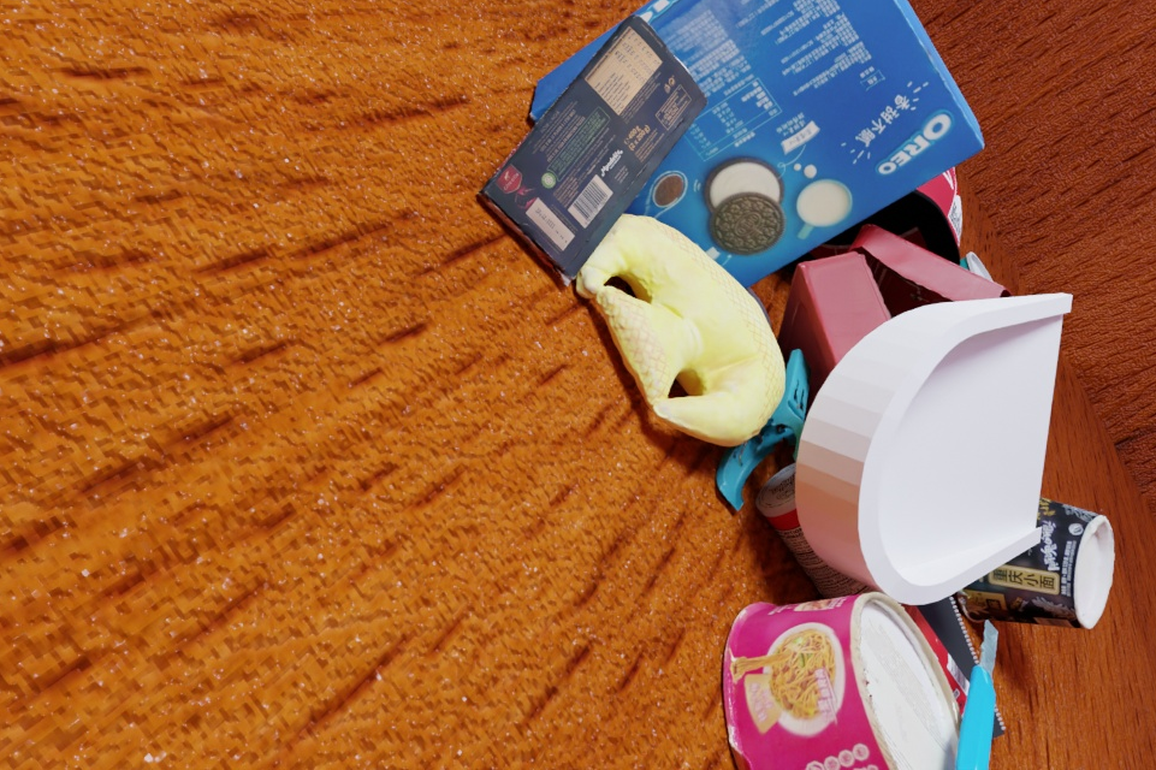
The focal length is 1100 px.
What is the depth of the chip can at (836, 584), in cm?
76.8
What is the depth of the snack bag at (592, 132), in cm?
65.0
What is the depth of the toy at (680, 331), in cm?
70.9
